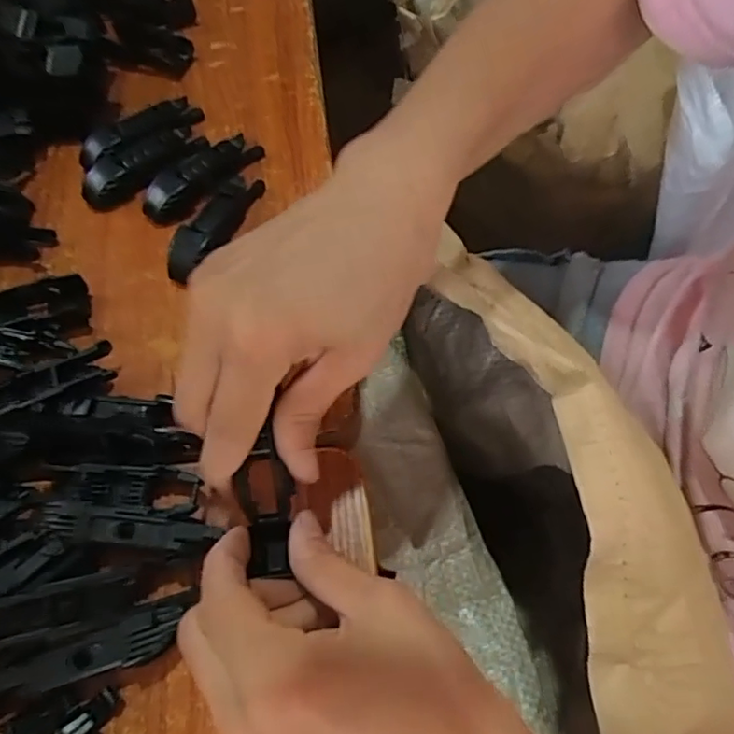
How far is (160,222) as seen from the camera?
1.033 ft

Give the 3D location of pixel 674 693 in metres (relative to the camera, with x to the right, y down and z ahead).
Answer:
(0.124, 0.132, 0.238)

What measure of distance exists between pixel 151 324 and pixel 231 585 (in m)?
0.145

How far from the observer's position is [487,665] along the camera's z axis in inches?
12.39

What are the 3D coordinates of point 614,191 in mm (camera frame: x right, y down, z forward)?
(225, -159, 536)

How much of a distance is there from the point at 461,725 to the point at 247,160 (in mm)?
287

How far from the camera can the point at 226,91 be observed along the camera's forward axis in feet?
1.185

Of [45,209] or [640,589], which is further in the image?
[45,209]

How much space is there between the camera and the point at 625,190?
1.742 feet

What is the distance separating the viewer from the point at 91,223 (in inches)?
12.45

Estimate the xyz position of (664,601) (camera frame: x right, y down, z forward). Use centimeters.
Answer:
(12.3, 9.7, 24.5)

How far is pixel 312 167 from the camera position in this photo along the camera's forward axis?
1.102ft

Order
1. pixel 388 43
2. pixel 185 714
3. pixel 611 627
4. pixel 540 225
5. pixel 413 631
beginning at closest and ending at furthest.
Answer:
pixel 413 631
pixel 185 714
pixel 611 627
pixel 540 225
pixel 388 43

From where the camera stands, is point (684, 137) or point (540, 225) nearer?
point (684, 137)

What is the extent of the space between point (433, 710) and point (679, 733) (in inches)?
5.28

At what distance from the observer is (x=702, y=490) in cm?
29.1

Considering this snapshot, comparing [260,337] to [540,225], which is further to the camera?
[540,225]

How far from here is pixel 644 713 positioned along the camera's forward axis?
0.762 ft

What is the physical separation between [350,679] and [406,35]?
0.484 m

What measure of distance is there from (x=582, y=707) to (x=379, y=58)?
2.425 feet

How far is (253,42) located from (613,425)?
315mm

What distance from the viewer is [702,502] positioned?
29.4cm

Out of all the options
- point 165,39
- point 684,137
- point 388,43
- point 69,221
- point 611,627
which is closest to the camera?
point 611,627
